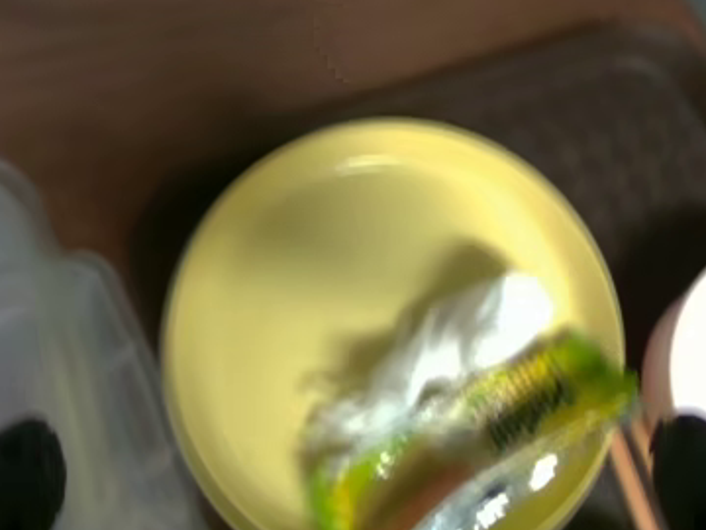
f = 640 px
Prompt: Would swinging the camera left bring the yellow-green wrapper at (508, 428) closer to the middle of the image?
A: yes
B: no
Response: B: no

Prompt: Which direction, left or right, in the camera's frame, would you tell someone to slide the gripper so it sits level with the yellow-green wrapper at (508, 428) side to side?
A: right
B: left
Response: A: right

